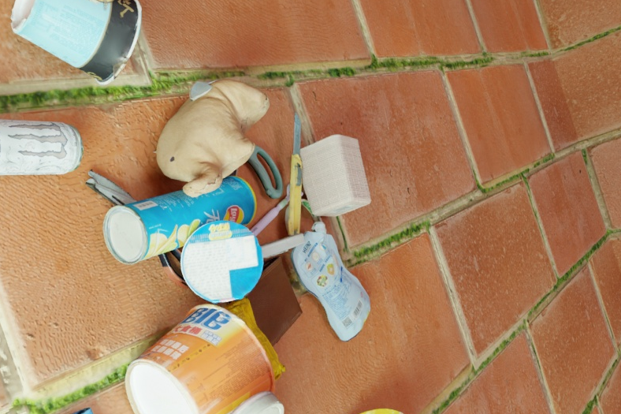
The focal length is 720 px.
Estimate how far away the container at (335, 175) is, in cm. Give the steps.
Opposite edges: (325, 137), (343, 214)
Real span across the view: about 12.9 cm
Span in pixels = sqrt((343 - 325)^2 + (214 - 137)^2) = 79 px
Distance from the camera = focal length * real span / span in pixels = 720 * 12.9 / 79 = 117.6 cm
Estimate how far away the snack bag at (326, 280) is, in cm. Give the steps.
Opposite edges: (302, 234), (361, 329)
Real span across the view: about 17.7 cm
Span in pixels = sqrt((361 - 302)^2 + (329 - 234)^2) = 112 px
Distance from the camera = focal length * real span / span in pixels = 720 * 17.7 / 112 = 113.8 cm
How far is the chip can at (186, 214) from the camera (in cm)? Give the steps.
Opposite edges: (104, 240), (255, 201)
Real span across the view: about 19.5 cm
Span in pixels = sqrt((255 - 104)^2 + (240 - 201)^2) = 156 px
Distance from the camera = focal length * real span / span in pixels = 720 * 19.5 / 156 = 90.0 cm
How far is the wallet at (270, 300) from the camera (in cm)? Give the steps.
Opposite edges: (264, 265), (288, 330)
Real span across the view: about 9.9 cm
Span in pixels = sqrt((288 - 264)^2 + (330 - 265)^2) = 69 px
Distance from the camera = focal length * real span / span in pixels = 720 * 9.9 / 69 = 103.3 cm
